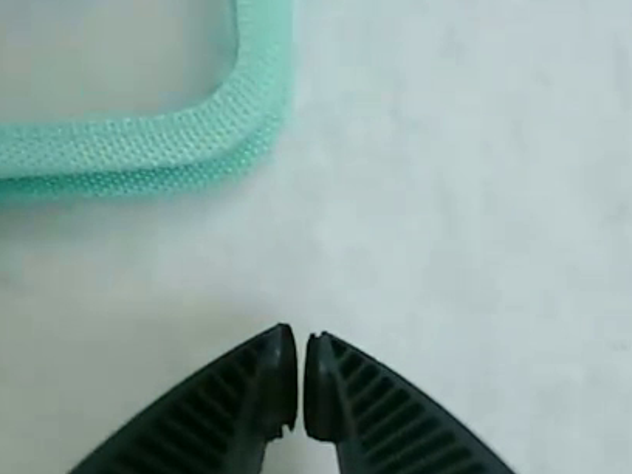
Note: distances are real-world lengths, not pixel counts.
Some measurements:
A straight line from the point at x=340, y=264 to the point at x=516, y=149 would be 53mm long.
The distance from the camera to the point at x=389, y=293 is 170mm.
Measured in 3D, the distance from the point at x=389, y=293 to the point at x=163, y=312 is 55mm.
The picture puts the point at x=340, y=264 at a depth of 172mm.
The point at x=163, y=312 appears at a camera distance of 172mm.
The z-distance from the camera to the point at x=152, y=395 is 167mm.
